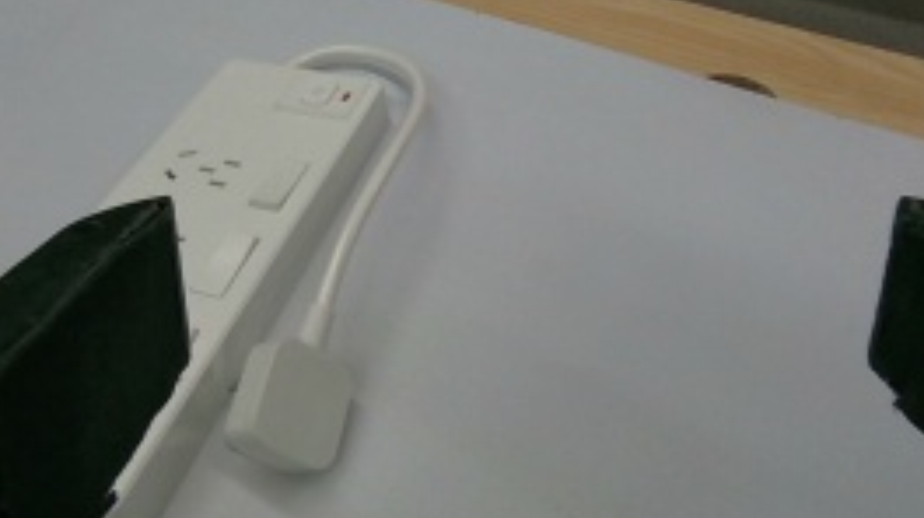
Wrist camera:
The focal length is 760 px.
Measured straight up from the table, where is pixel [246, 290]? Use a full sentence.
Measured up from the table, pixel [246, 290] is at 2.4 centimeters.
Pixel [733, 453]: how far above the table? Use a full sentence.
Measured up from the table, pixel [733, 453] is at 0.0 centimeters.
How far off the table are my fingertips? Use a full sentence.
The tool tip's height over the table is 15.7 centimeters.
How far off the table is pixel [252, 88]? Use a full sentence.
Relative to the table, the height of pixel [252, 88] is 2.4 centimeters.
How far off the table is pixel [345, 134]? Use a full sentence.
Measured up from the table, pixel [345, 134] is at 2.5 centimeters.
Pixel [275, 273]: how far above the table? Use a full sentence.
Relative to the table, the height of pixel [275, 273] is 1.8 centimeters.
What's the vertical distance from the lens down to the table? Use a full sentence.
The camera is 24.0 centimeters above the table.
